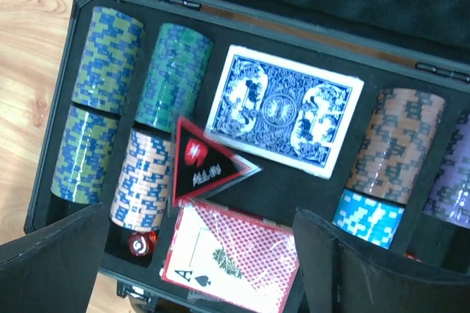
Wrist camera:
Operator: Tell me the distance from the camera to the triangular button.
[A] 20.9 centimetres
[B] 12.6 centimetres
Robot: [A] 20.9 centimetres
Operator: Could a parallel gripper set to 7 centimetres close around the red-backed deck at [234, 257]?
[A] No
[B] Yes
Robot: [A] No
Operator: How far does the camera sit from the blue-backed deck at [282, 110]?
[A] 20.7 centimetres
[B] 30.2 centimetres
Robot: [A] 20.7 centimetres
